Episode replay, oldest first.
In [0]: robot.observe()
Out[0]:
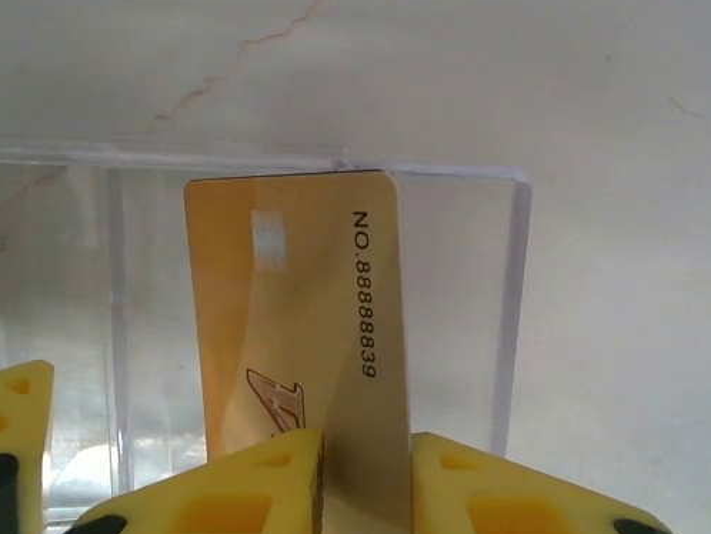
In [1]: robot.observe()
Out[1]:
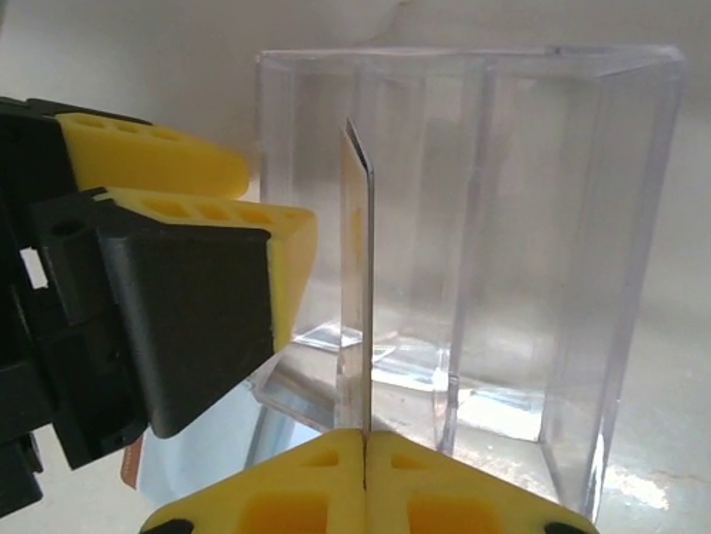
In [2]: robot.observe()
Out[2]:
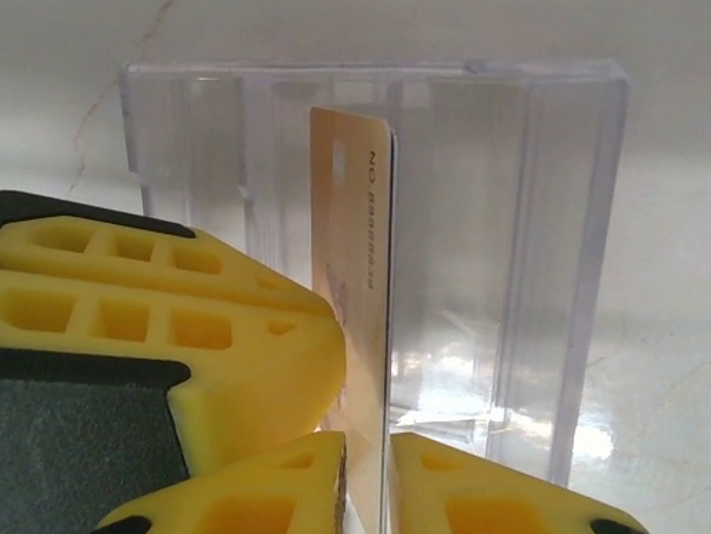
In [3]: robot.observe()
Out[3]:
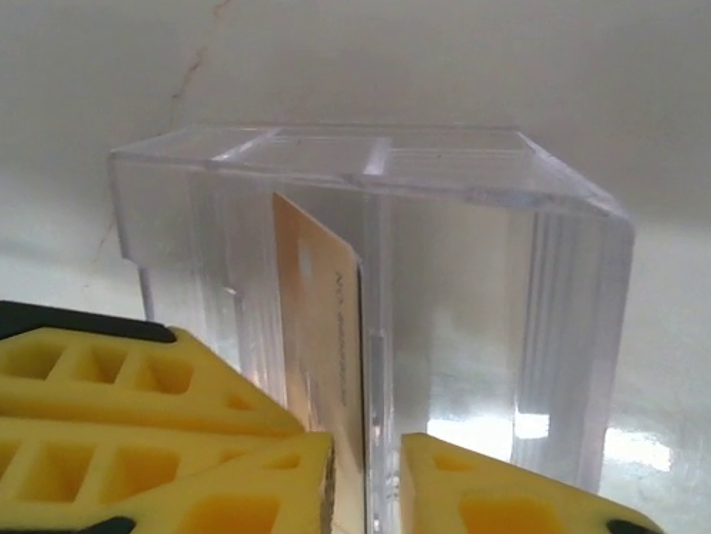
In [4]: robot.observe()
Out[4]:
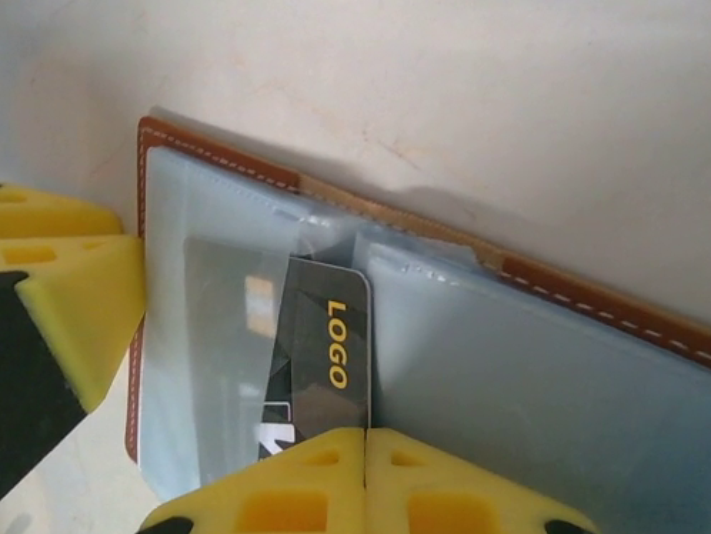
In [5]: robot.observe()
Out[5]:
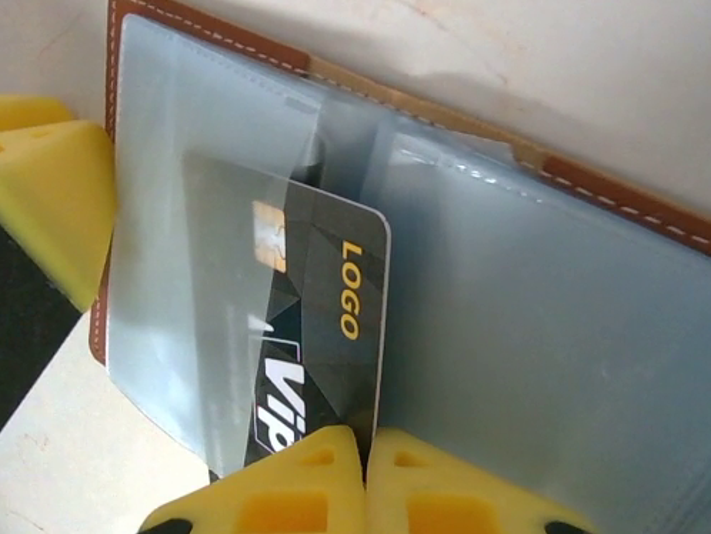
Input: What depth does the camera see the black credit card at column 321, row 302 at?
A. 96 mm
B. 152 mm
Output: A
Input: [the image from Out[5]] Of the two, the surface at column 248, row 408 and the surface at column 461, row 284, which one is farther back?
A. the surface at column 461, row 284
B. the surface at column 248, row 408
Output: B
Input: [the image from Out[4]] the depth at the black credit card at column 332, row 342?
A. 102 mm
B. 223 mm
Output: A
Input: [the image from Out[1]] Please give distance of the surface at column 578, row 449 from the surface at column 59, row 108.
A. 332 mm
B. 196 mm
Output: B
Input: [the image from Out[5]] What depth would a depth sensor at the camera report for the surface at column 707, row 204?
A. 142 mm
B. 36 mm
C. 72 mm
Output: C
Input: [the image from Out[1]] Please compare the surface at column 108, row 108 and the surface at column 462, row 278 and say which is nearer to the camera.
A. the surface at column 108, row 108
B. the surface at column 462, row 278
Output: B
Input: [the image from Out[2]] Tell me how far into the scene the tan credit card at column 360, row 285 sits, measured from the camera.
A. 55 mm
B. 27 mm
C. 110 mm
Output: C
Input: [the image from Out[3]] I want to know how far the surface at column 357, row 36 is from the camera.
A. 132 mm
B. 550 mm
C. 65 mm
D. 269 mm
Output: A
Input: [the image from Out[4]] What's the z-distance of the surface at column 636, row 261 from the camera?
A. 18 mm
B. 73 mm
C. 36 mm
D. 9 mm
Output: B
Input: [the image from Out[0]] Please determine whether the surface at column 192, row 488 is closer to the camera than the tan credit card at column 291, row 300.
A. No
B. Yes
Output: B
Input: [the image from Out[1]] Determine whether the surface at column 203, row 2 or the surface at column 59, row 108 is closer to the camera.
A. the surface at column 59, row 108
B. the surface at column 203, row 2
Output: A
